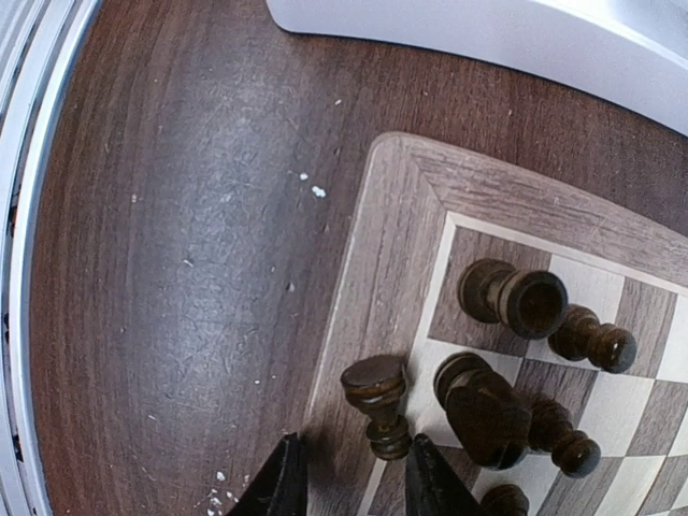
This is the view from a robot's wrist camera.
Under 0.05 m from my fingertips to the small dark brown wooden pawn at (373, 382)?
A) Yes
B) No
A
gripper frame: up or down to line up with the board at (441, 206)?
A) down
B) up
B
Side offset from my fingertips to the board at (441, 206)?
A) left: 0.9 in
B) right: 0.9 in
B
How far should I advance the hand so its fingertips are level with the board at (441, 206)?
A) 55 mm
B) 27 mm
B
